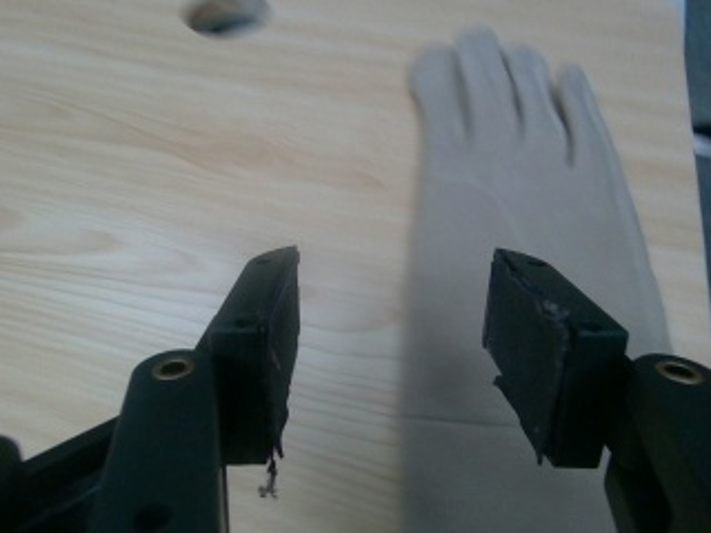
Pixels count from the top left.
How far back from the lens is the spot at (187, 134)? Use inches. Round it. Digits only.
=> 9
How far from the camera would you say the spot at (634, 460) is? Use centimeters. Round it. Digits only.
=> 7
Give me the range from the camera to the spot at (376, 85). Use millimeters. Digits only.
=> 243
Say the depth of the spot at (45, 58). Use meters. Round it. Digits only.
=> 0.26
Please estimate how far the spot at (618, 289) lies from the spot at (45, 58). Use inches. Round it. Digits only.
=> 12
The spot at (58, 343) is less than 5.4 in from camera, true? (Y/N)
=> N
